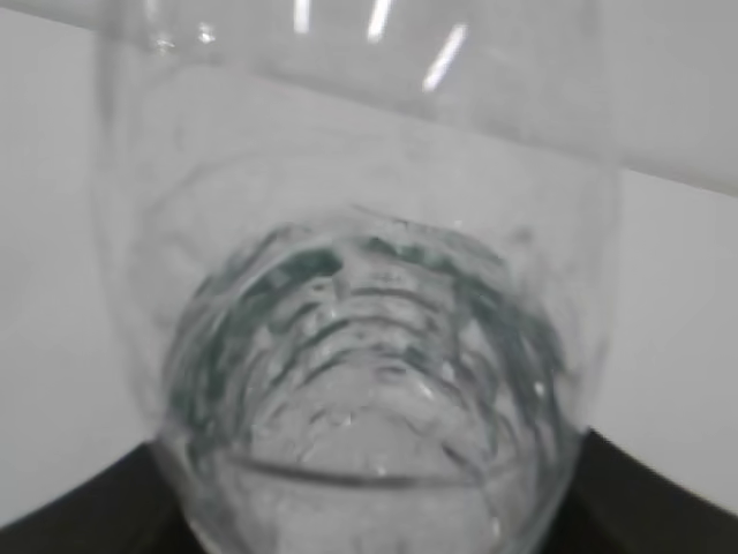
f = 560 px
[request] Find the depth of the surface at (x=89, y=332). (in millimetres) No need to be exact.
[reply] Close to 313 millimeters.
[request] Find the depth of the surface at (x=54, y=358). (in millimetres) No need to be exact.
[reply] Close to 298 millimeters.
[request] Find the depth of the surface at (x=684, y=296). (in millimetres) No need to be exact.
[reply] Close to 353 millimeters.
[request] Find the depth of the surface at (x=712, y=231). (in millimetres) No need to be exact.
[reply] Close to 400 millimeters.
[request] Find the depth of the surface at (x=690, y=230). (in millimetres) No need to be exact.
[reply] Close to 401 millimeters.
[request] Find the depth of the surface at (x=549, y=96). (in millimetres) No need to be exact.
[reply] Close to 431 millimeters.
